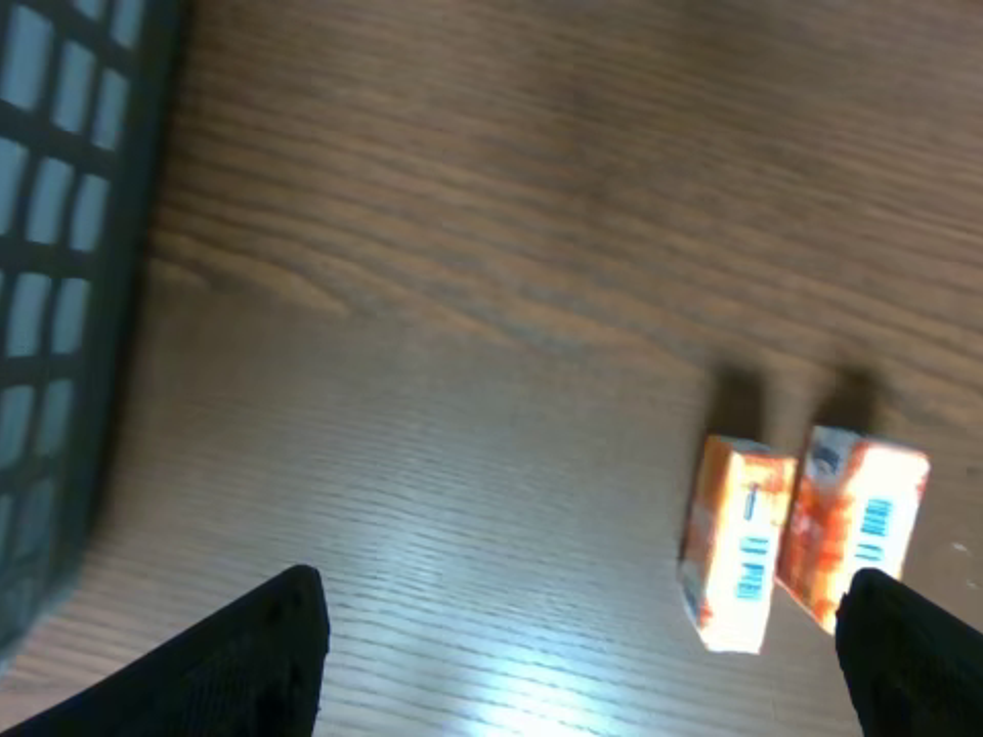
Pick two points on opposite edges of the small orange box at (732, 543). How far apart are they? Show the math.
Physical size: about 7.8 cm
Endpoints: (712, 650), (751, 443)
Apparent size = sqrt((751 - 712)^2 + (650 - 443)^2) = 211 px
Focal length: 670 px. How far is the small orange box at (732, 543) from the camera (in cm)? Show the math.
Distance = focal length * physical size / apparent size = 670 * 7.8 / 211 = 24.8 cm
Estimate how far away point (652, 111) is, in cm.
28.9
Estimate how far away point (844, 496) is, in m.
0.25
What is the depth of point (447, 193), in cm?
28.6
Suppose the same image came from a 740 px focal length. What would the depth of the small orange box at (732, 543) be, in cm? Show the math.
Distance = focal length * physical size / apparent size = 740 * 7.8 / 211 = 27.4 cm
